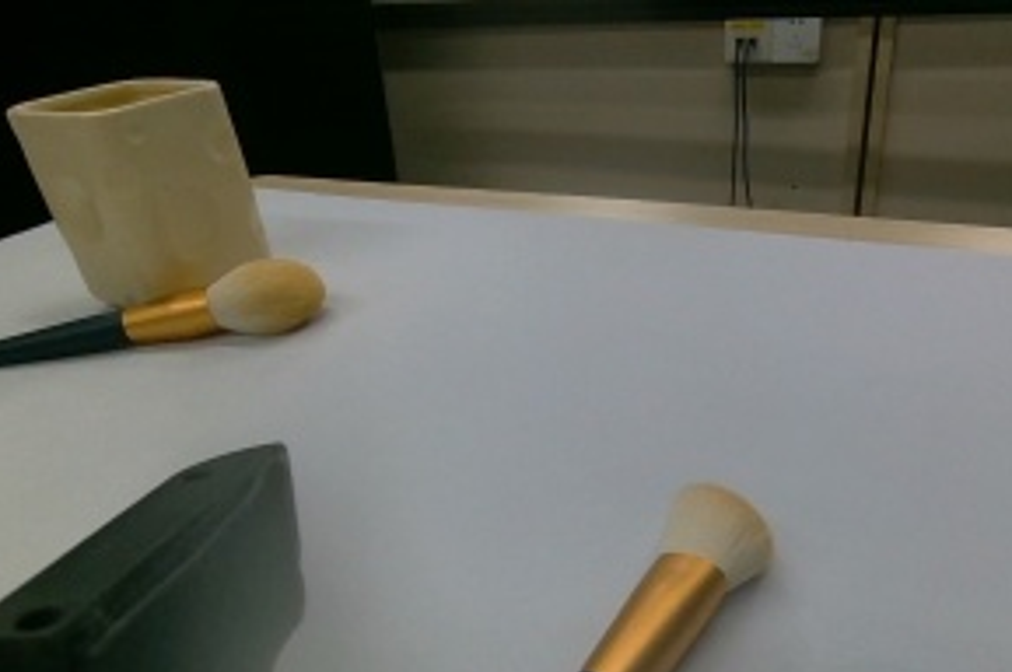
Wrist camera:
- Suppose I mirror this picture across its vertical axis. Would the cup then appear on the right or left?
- Right
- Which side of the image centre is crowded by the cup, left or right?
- Left
